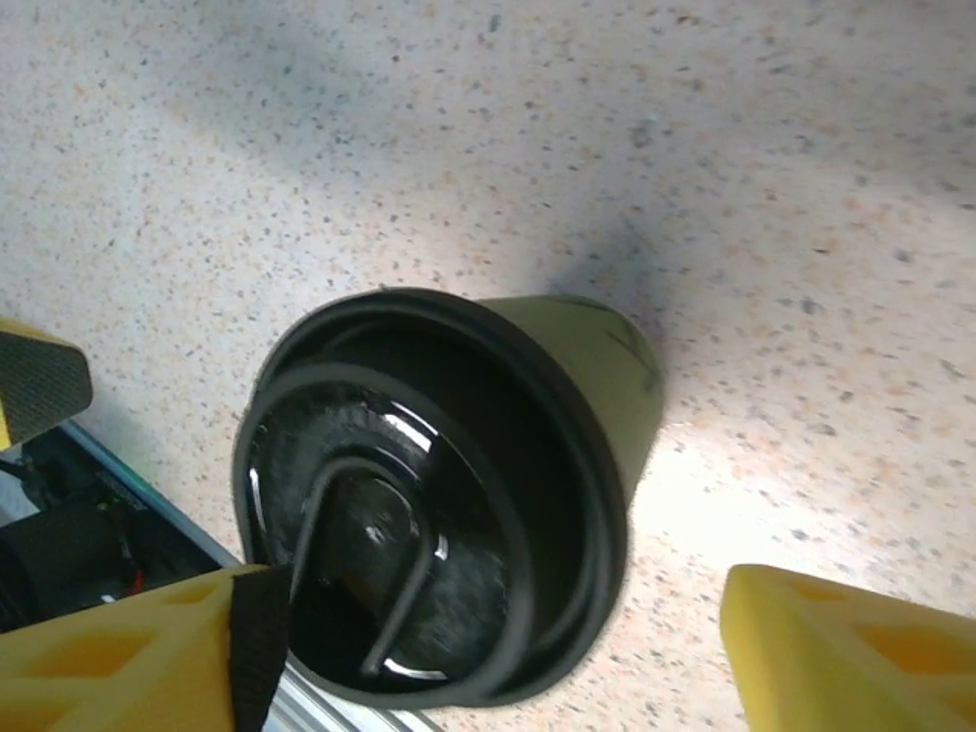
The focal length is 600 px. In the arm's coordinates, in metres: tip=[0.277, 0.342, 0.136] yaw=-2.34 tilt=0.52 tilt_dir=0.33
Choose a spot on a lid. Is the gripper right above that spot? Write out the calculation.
Lid: at (429, 505)
Where the gripper would land: (518, 570)
Offset right in the picture ≈ -0.018 m
Offset up in the picture ≈ 0.007 m
Picture right, in the arm's axes = (cos(yaw), sin(yaw)) = (cos(-2.34), sin(-2.34)) = (-0.696, -0.718)
Picture up, in the arm's axes = (-sin(yaw), cos(yaw)) = (0.718, -0.696)
Move = offset right × picture right + offset up × picture up = -0.018 × (-0.696, -0.718) + 0.007 × (0.718, -0.696) = (0.018, 0.008) m
Target = tip + move = (0.277, 0.342) + (0.018, 0.008) = (0.295, 0.350) m
Distance to move = √(0.018² + 0.008²) = 0.01970 m
Lined up (within 0.02 m)? 0.01970 < 0.02, so yes
